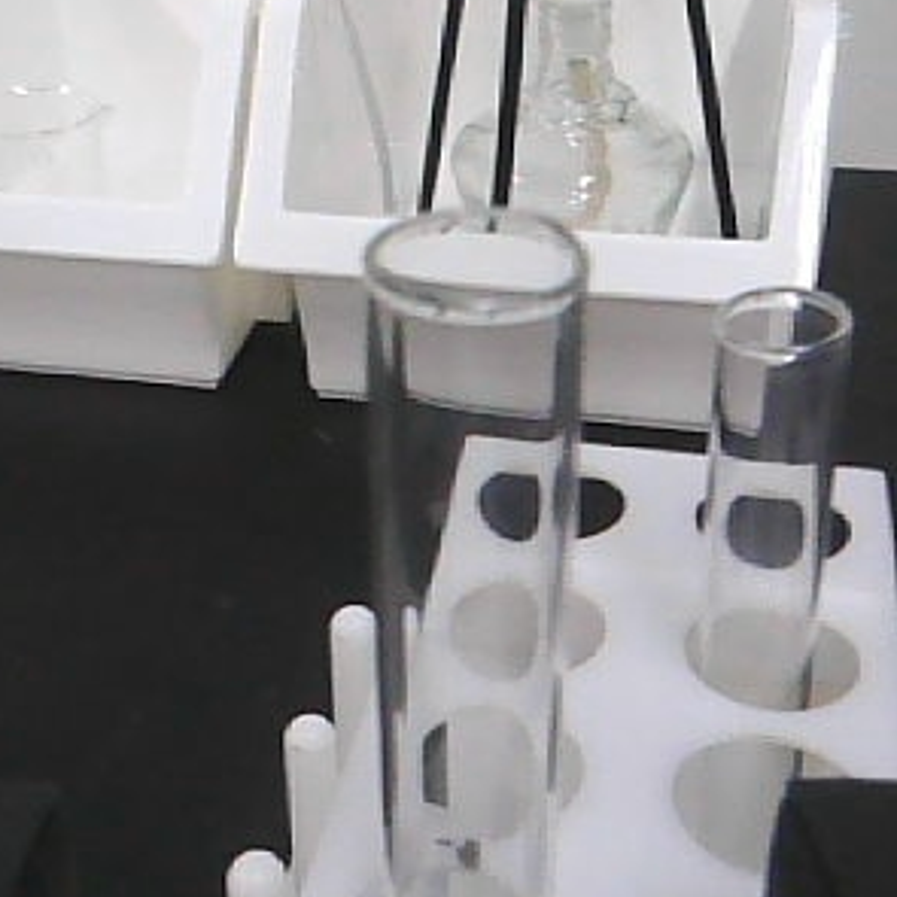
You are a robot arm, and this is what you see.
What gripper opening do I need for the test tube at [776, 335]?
1.4cm
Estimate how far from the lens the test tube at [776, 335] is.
17.8cm
